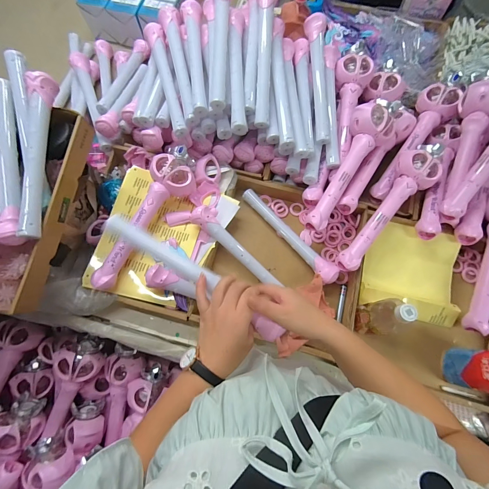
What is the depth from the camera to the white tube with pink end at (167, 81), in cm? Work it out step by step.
Edge pixels: (150, 22), (184, 137)
True size parallel to the image plane ≈ 29.1 cm
Size in pixels = √((184 − 150)² + (137 − 22)²) = 120 px
Focal length ≈ 280 px
Distance from the camera = focal length × true size ÷ size in pixels = 280 × 29.1 ÷ 120 = 67.9 cm
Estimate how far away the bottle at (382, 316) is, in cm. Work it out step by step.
Edge pixels: (354, 325), (417, 311)
True size parallel to the image plane ≈ 13.0 cm
Size in pixels = √((417 − 354)² + (325 − 311)²) = 65 px
Distance from the camera = focal length × true size ÷ size in pixels = 280 × 13.0 ÷ 65 = 56.0 cm
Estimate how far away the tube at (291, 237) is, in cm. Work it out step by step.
Edge pixels: (247, 189), (336, 280)
True size parallel to the image plane ≈ 31.7 cm
Size in pixels = √((336 − 247)² + (280 − 189)²) = 127 px
Distance from the camera = focal length × true size ÷ size in pixels = 280 × 31.7 ÷ 127 = 69.9 cm
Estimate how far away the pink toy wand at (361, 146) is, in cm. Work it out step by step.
Edge pixels: (382, 105), (306, 223)
True size parallel to the image plane ≈ 32.4 cm
Size in pixels = √((382 − 306)² + (223 − 105)²) = 140 px
Distance from the camera = focal length × true size ÷ size in pixels = 280 × 32.4 ÷ 140 = 64.8 cm
